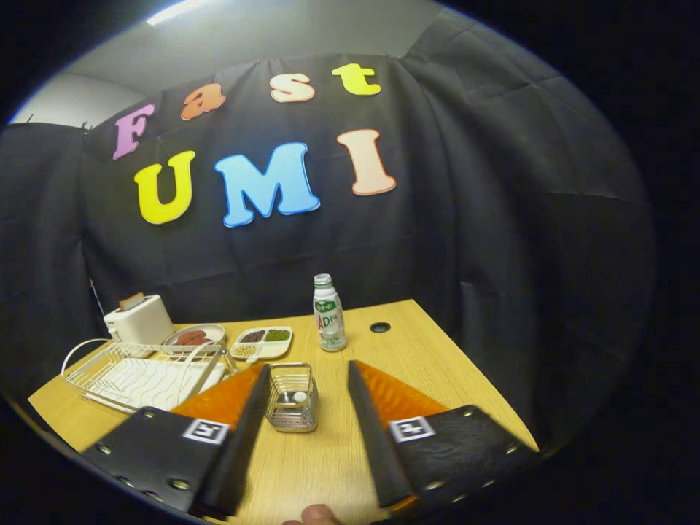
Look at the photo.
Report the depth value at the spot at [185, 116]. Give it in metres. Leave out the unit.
0.643
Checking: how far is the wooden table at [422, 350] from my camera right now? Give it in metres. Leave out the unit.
0.459
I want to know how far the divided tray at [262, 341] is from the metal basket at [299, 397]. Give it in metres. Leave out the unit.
0.331
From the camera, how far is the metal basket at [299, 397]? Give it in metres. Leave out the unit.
0.254
